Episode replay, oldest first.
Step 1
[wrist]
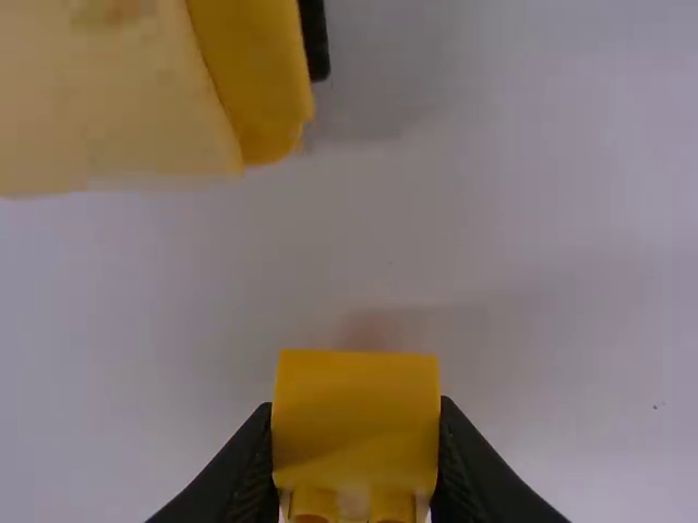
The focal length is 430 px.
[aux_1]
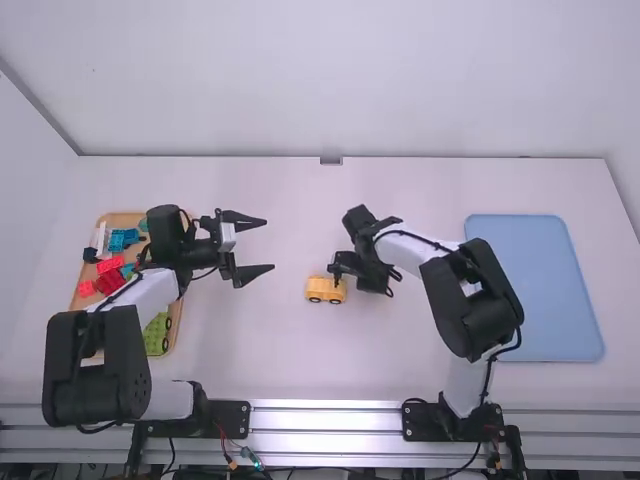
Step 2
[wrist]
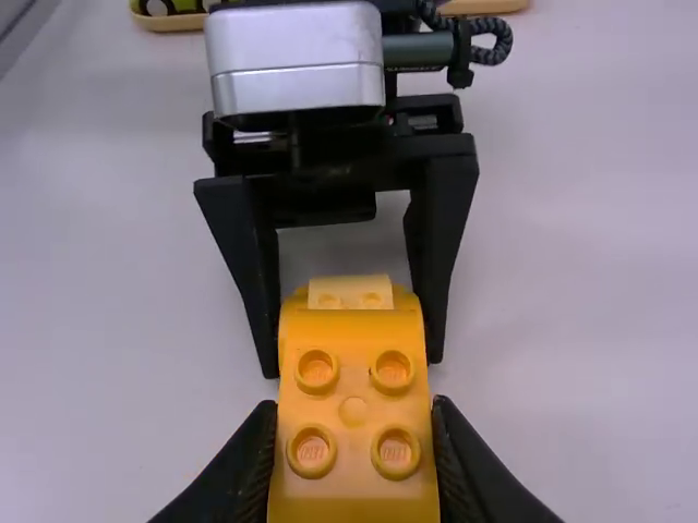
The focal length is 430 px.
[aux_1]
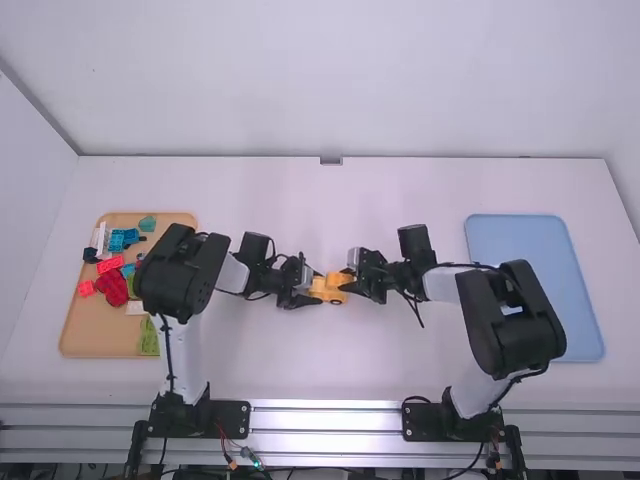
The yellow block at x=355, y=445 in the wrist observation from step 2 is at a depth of 0.086m.
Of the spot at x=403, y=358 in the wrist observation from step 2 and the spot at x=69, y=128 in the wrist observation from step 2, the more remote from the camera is the spot at x=69, y=128 in the wrist observation from step 2.
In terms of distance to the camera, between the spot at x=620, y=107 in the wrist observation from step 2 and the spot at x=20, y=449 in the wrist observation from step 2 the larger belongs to the spot at x=620, y=107 in the wrist observation from step 2.
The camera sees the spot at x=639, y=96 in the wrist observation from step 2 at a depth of 0.308m.
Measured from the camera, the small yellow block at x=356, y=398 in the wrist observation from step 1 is 0.080m away.
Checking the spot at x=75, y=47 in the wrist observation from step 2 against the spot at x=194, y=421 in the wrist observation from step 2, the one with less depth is the spot at x=194, y=421 in the wrist observation from step 2.
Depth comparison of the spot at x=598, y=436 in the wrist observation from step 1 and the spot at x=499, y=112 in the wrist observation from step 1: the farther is the spot at x=598, y=436 in the wrist observation from step 1.
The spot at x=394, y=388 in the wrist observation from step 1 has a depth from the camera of 0.081m.
